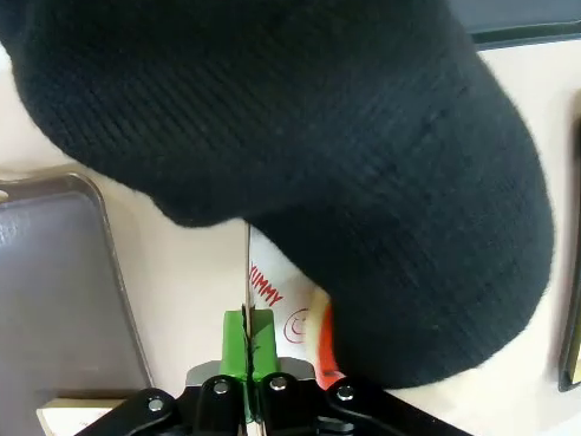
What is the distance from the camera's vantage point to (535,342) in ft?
1.545

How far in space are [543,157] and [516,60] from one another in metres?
0.107

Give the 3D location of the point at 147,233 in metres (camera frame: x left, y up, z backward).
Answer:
(0.128, -0.014, -0.369)

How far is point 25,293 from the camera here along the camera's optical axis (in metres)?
0.362

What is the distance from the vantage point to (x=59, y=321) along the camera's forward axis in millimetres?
374

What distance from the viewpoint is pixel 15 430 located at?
0.405 meters

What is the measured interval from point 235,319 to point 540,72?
406mm

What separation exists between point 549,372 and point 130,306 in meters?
0.541

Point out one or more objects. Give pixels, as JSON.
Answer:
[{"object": "box wall", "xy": [269, 294]}, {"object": "black sleeve", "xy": [279, 86]}, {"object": "red donut", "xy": [324, 342]}]

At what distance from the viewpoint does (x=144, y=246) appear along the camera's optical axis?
371 millimetres

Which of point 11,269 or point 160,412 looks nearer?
point 160,412

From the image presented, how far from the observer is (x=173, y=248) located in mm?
374

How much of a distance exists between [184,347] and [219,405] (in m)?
0.328

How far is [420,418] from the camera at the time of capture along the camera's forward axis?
3.64 inches

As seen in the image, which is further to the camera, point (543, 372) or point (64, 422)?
point (543, 372)

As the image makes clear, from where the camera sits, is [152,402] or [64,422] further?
[64,422]

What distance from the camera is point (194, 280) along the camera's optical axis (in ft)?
1.267

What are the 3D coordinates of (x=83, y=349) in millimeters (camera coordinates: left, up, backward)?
(207, -135, -384)
